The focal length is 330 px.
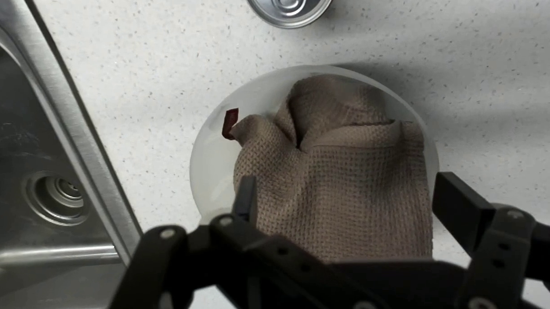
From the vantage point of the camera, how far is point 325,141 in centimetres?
26.2

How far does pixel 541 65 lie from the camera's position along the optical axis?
28.9cm

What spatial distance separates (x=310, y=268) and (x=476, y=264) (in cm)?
4.1

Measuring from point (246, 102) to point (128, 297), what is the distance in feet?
0.737

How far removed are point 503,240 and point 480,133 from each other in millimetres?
277

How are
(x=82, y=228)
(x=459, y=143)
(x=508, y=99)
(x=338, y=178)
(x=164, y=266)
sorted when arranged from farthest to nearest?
(x=82, y=228) > (x=459, y=143) > (x=508, y=99) > (x=338, y=178) > (x=164, y=266)

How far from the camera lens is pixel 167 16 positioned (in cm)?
29.5

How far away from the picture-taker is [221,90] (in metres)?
0.324

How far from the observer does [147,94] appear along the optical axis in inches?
13.09

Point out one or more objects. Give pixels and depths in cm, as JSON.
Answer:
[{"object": "bowl", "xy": [212, 172], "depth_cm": 29.9}, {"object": "towel", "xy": [339, 172], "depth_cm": 25.6}]

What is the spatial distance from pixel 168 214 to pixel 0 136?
0.325 m

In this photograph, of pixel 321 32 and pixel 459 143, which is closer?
pixel 321 32

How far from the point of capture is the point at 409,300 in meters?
0.080

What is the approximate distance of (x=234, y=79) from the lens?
12.52 inches

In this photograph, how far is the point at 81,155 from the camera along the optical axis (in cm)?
37.6

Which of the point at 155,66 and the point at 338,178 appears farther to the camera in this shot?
the point at 155,66

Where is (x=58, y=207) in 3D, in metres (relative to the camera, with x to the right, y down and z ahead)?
(-0.396, 0.097, 0.616)

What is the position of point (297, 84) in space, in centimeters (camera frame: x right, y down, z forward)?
(2.0, -6.3, 29.3)
